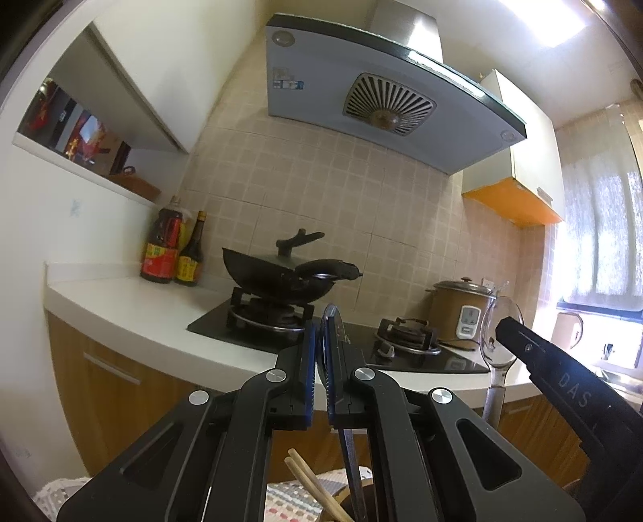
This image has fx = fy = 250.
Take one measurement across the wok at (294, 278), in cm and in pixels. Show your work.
Actual size ~ 17.5 cm
Opposite edges: (285, 240), (301, 304)
Apparent size = sqrt((301 - 285)**2 + (304 - 240)**2) = 66 px
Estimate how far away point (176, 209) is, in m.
0.71
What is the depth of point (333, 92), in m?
0.73
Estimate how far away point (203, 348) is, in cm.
34.6
